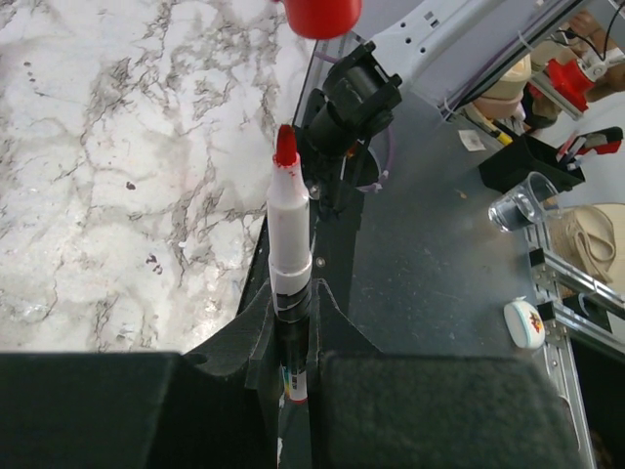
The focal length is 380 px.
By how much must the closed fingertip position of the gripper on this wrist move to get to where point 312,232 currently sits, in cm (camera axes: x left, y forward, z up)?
(-0.3, 32.0, 2.8)

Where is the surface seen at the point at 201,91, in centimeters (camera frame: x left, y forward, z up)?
(14.1, 47.2, 18.3)

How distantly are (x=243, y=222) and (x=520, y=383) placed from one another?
406mm

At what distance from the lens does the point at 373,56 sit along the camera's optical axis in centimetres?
41.2

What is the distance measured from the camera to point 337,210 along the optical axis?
501mm

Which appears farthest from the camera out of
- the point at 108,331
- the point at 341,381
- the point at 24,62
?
the point at 24,62

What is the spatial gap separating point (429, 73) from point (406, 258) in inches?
15.89

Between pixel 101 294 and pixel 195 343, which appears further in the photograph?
pixel 195 343

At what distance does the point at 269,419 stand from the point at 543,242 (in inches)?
33.17

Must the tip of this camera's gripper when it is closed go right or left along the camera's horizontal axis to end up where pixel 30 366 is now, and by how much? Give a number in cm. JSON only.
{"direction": "left", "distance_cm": 1.9}

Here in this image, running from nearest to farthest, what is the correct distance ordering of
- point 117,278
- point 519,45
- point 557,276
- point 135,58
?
1. point 117,278
2. point 135,58
3. point 519,45
4. point 557,276

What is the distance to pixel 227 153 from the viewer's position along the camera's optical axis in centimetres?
45.3

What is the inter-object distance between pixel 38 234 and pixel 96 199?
5.6cm

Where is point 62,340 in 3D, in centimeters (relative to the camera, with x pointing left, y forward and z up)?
(19.7, 29.6, -7.9)

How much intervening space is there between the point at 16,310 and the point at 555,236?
136.3 cm

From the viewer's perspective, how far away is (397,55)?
15.93 inches

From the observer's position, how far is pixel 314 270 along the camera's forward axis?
448mm

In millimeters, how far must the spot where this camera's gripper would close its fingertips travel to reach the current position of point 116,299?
245

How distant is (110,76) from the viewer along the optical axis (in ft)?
1.36

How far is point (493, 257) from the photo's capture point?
65.7 centimetres

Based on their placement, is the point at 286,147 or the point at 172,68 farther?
the point at 172,68

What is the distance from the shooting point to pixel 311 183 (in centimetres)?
49.4

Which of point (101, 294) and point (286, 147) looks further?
point (101, 294)

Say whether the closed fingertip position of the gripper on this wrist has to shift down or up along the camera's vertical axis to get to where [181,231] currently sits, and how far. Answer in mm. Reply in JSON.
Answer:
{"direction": "up", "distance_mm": 27}

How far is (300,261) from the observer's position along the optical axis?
0.296 ft

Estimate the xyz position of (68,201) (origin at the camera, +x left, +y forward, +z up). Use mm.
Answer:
(221, 340, 34)

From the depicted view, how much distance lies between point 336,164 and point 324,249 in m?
0.13
